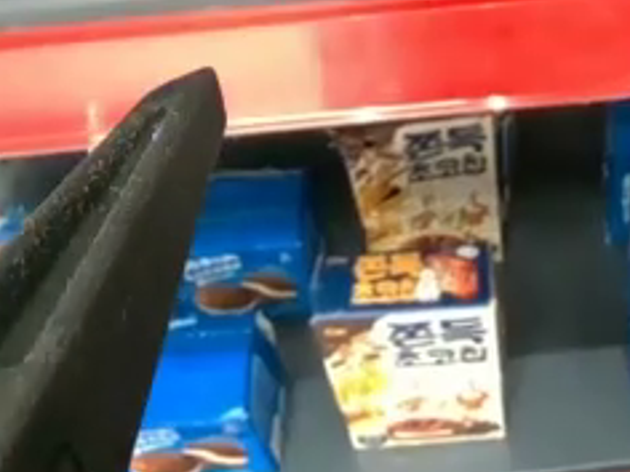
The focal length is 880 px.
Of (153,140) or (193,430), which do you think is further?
(193,430)

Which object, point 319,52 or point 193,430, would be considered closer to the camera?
point 319,52

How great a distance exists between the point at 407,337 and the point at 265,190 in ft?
0.54

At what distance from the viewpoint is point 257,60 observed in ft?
0.77

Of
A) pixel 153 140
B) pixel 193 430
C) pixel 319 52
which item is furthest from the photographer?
pixel 193 430

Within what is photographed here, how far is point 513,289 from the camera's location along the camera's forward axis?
62.5 cm

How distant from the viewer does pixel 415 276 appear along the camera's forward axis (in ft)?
1.59

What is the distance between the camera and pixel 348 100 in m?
0.23

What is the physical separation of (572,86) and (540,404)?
1.291 feet

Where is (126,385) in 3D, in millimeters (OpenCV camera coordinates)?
(-19, 15, 101)

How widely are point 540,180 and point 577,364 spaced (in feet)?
0.51

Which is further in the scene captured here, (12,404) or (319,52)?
(319,52)

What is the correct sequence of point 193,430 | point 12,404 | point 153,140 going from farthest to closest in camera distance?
point 193,430 > point 153,140 > point 12,404

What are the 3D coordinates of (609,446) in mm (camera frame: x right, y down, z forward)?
(187, 135, 555)

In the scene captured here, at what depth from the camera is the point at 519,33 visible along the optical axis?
0.717 feet

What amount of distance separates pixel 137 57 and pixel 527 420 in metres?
0.42

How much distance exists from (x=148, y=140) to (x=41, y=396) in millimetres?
39

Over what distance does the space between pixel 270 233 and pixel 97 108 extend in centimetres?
33.3

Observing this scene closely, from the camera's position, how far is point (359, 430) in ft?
1.86

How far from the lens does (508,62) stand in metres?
0.22

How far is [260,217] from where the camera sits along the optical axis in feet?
1.93

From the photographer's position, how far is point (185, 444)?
0.56 metres

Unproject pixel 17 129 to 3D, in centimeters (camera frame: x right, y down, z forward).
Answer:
(-7.7, -2.9, 25.3)
